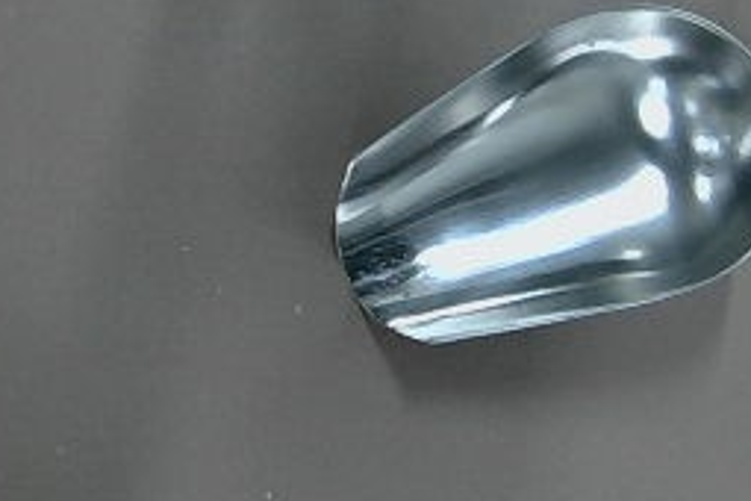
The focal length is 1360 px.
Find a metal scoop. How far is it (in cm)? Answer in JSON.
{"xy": [605, 172], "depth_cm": 45.3}
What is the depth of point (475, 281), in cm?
44.9
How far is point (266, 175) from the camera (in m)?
0.479
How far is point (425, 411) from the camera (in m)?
0.456
